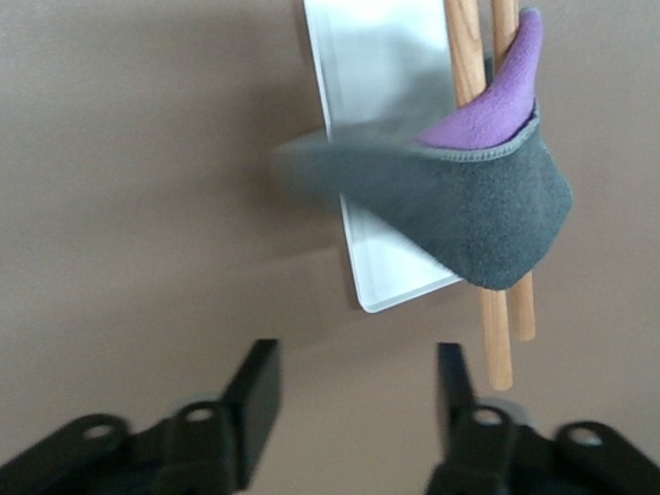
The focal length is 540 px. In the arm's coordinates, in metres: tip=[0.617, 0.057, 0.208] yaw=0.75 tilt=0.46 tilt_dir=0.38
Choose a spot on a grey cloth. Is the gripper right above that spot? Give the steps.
Grey cloth: pixel (485, 212)
Spot straight below the gripper: (239, 212)
Error right in the picture ~ 0.097 m
Error up in the picture ~ 0.023 m
Picture right, in the arm's axes = (cos(yaw), sin(yaw)) = (cos(0.75), sin(0.75)) = (0.732, 0.682)
Picture up, in the arm's axes = (-sin(yaw), cos(yaw)) = (-0.682, 0.732)
Move = error right * picture right + error up * picture up = 0.097 * (0.732, 0.682) + 0.023 * (-0.682, 0.732) = (0.055, 0.083) m
New position = tip + move = (0.617, 0.057) + (0.055, 0.083) = (0.672, 0.140) m
Distance to move = sqrt(0.055**2 + 0.083**2) = 0.100 m
Lined up (within 0.02 m)? 0.100 >= 0.02, so no
